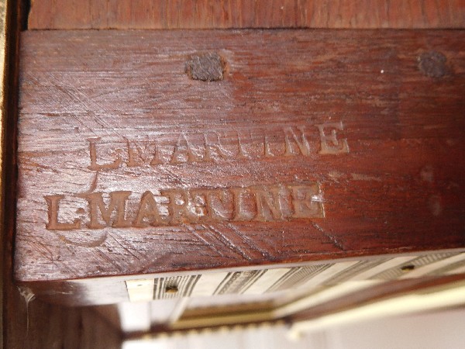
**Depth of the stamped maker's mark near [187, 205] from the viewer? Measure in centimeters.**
9.7 centimeters from the camera.

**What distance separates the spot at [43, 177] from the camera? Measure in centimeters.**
The spot at [43, 177] sits about 9.5 centimeters away.

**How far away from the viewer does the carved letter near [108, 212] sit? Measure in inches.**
About 3.8 inches from the camera.

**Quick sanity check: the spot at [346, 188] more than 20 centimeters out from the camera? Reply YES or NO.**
NO.

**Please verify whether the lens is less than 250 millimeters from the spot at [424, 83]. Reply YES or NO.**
YES.

